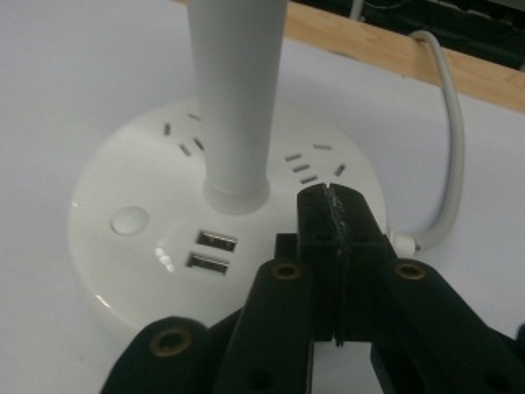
gripper opening for the round button at (128,220): 12mm
camera depth of the round button at (128,220): 121mm
